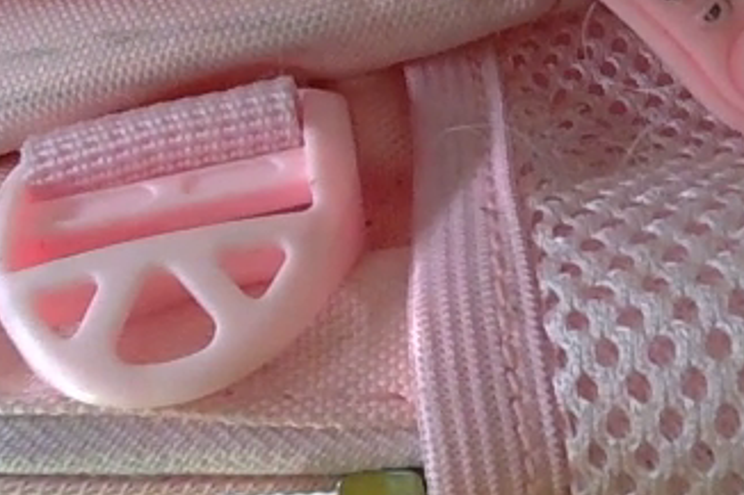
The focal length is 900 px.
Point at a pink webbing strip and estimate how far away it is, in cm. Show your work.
Position in the image: (482, 325)
Edge pixels: (408, 312), (532, 292)
Apparent span = sqrt((532 - 408)**2 + (312 - 292)**2) = 126 px
Real span ~ 1.0 cm
Depth = focal length * real span / apparent span = 900 * 1.0 / 126 = 7.1 cm
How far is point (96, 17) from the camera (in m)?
0.086
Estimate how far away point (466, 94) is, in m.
0.091
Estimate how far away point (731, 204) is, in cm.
8.2
